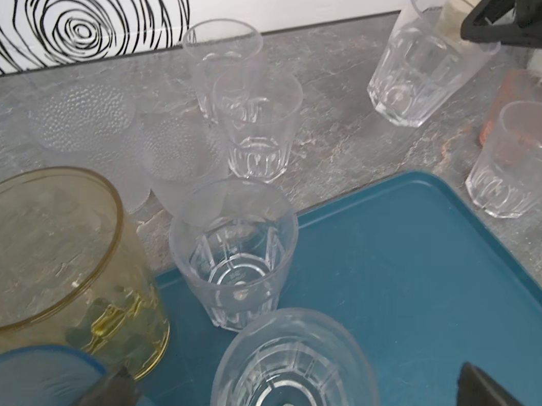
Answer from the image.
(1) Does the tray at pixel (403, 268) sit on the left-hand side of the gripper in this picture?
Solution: no
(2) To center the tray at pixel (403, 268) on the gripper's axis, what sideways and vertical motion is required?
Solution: Move the gripper 10.2 cm to the right and 12.0 cm down.
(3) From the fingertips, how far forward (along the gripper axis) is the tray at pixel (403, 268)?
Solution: 19.1 cm more.
